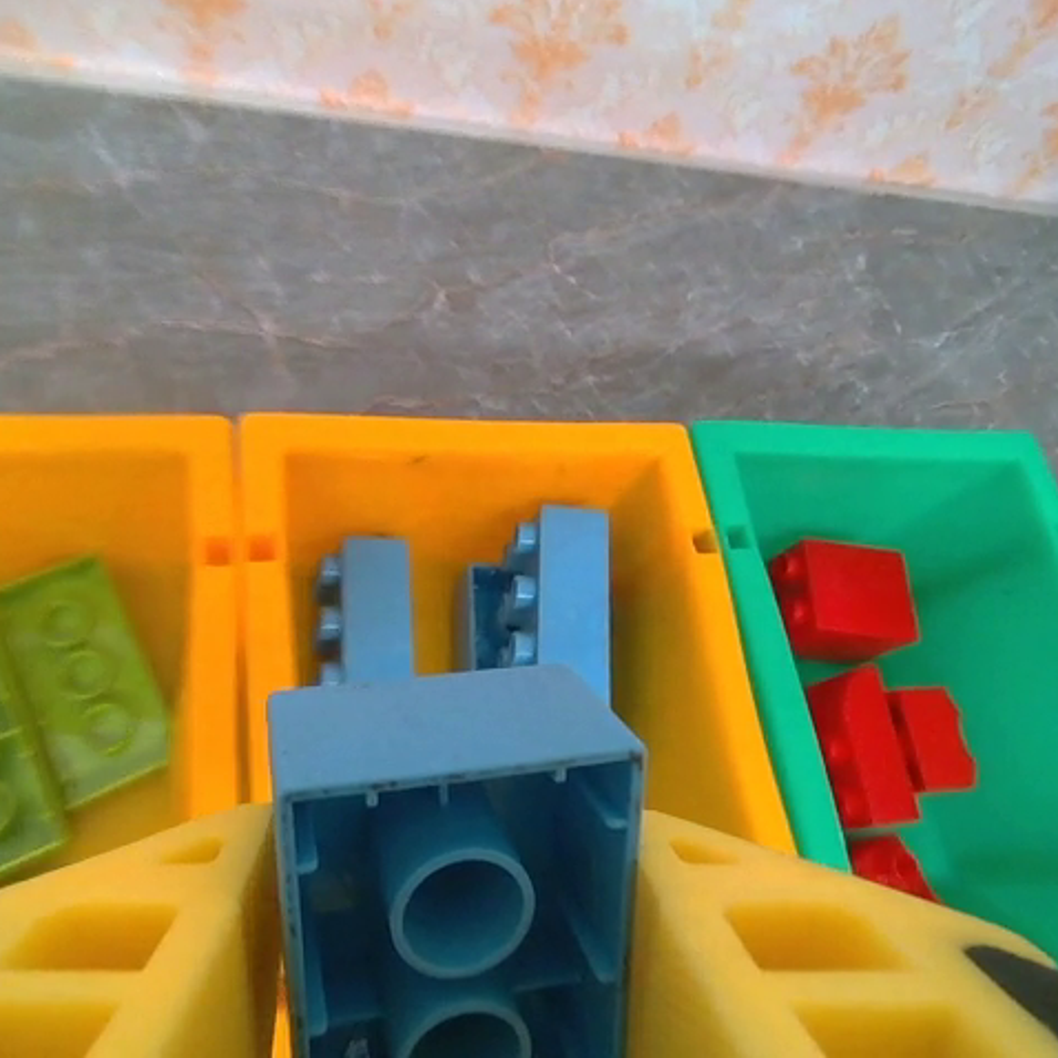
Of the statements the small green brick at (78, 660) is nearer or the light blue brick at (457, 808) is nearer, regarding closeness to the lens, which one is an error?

the small green brick is nearer

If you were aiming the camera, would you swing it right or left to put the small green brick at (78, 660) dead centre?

left

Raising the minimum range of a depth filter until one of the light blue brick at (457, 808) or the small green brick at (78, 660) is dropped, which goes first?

the light blue brick

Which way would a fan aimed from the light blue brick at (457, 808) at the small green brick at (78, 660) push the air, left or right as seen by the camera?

left

